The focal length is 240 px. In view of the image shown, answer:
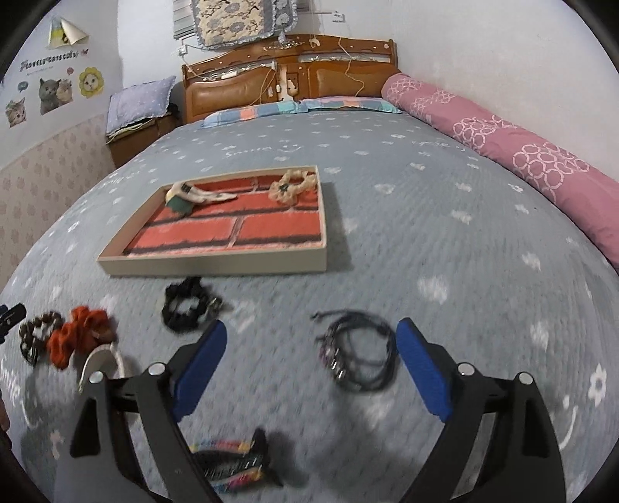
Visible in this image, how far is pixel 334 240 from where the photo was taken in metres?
0.299

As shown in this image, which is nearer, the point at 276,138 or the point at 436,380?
the point at 436,380

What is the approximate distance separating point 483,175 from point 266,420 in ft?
2.113

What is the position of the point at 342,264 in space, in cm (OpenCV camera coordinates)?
(3.6, 1.1, 26.7)

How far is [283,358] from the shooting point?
185mm

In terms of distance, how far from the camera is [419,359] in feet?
0.276

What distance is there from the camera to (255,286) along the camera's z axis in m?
0.249

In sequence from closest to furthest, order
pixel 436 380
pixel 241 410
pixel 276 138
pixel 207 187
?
pixel 436 380 < pixel 241 410 < pixel 207 187 < pixel 276 138

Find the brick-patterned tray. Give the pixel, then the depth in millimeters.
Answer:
[213,267], 252 millimeters

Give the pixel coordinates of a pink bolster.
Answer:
(503, 136)

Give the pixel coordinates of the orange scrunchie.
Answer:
(77, 333)

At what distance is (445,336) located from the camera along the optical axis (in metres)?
0.179

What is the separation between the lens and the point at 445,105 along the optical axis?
2.851 feet

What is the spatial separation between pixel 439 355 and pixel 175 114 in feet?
7.366

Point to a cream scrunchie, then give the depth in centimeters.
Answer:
(294, 186), 36.1 centimeters

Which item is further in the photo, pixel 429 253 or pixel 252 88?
pixel 252 88

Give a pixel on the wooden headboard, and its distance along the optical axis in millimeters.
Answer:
(290, 77), 1458 millimeters

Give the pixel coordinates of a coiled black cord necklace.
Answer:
(360, 356)

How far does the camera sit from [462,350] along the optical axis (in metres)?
0.165

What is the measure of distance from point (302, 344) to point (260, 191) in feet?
1.007

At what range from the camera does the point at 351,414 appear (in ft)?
0.464

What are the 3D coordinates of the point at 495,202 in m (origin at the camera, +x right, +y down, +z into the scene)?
(0.361, -0.102, 0.354)

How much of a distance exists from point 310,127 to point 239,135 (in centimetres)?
30.0
